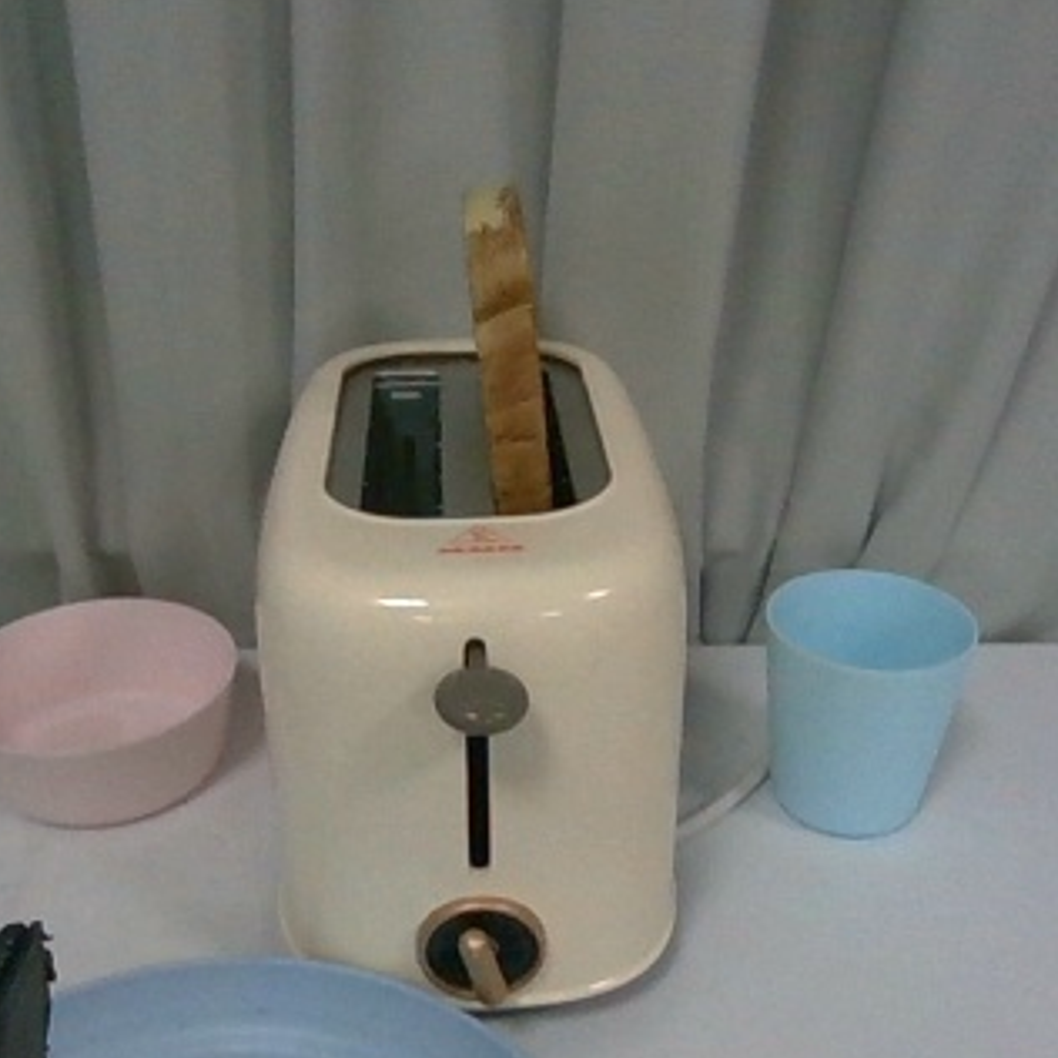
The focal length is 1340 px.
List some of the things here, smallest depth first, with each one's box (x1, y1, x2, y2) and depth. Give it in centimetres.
1. cream toaster: [258, 338, 686, 1008], 35.1 cm
2. bread slice: [465, 184, 552, 516], 40.1 cm
3. light blue cup: [767, 569, 978, 837], 46.6 cm

